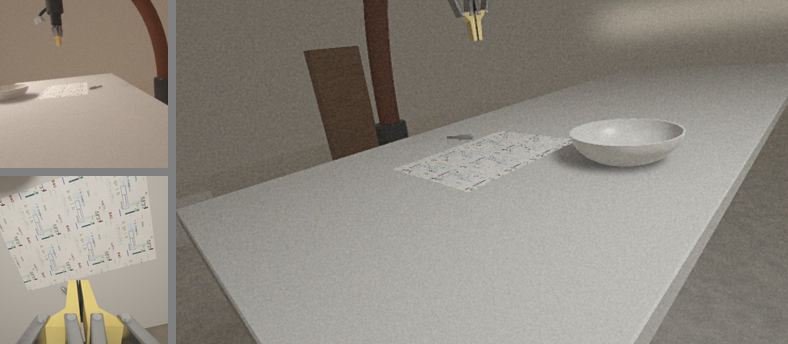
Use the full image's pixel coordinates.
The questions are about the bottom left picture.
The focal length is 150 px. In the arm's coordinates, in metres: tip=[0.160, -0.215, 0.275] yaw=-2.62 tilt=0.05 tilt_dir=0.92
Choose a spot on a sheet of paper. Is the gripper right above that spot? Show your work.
Sheet of paper: at (78, 224)
Spot straight below the gripper: (75, 230)
Offset right in the picture ≈ 0.006 m
Offset up in the picture ≈ 0.013 m
Picture right, in the arm's axes = (cos(yaw), sin(yaw)) = (cos(-2.62), sin(-2.62)) = (-0.867, -0.498)
Picture up, in the arm's axes = (-sin(yaw), cos(yaw)) = (0.498, -0.867)
Move = offset right * picture right + offset up * picture up = 0.006 * (-0.867, -0.498) + 0.013 * (0.498, -0.867) = (0.001, -0.014) m
New position = tip + move = (0.160, -0.215) + (0.001, -0.014) = (0.161, -0.229) m
Length of the move = sqrt(0.001^2 + (-0.014)^2) = 0.014 m
Lined up (within 0.02 m)? 0.014 < 0.02, so yes
